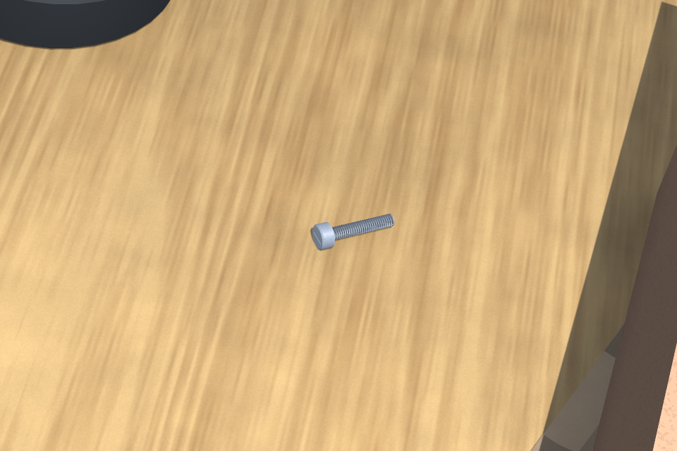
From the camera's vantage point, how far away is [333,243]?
84.7 centimetres

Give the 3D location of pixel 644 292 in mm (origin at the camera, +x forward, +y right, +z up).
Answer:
(798, 125, -27)

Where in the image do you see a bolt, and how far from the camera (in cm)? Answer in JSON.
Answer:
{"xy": [331, 234], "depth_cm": 84.5}

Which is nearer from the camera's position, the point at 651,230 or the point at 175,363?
the point at 175,363

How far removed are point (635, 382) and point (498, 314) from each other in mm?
141

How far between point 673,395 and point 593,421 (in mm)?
209

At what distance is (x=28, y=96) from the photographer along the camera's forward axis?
886 millimetres

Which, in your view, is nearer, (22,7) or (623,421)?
(623,421)

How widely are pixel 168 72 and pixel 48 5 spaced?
0.213 ft

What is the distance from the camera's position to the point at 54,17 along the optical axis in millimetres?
890

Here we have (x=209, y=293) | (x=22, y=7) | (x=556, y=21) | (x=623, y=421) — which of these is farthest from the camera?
(x=556, y=21)

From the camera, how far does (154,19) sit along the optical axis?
3.062 ft

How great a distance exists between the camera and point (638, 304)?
808 millimetres

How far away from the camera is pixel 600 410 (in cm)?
81.4

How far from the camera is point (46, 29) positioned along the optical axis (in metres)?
0.895

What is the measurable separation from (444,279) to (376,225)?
1.50 inches

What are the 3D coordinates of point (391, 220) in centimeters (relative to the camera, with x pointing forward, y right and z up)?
(86.0, 2.3, 0.2)

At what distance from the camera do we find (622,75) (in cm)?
96.0
